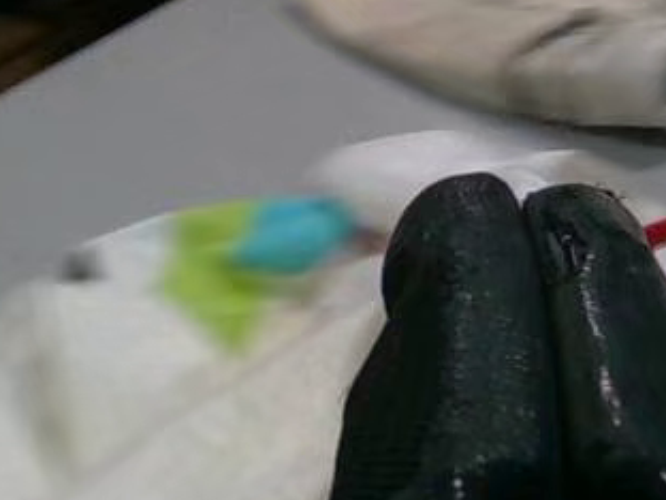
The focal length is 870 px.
> the spot at (124, 246) or the spot at (118, 340) nearer to camera
the spot at (118, 340)
> Along the viewing direction, how far away is the spot at (534, 340)?
67mm
> How far does the camera sit from the spot at (455, 9)?
563mm
> what depth is the spot at (526, 392) at
62mm
> Going by depth from the camera, is the spot at (65, 355) the nearer one relative to the spot at (462, 112)?
yes
> Could you work out the distance between the spot at (462, 112) and the spot at (65, 355)?
272mm
